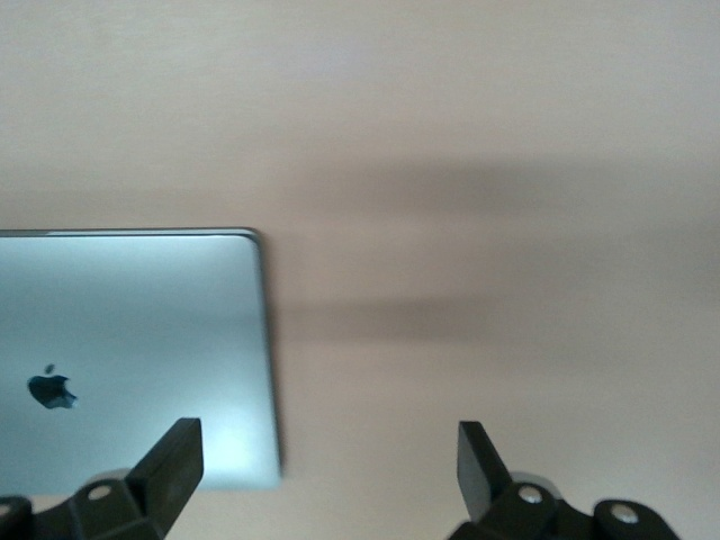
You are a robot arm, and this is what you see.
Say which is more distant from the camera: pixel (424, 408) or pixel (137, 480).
Pixel (424, 408)
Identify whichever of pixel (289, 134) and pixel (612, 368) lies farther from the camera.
Pixel (612, 368)
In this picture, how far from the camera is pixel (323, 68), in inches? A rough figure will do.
10 inches
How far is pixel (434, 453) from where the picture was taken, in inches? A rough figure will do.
14 inches
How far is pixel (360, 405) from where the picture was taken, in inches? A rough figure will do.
13 inches
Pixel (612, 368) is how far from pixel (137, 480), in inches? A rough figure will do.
13 inches
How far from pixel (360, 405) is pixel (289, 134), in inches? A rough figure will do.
8 inches
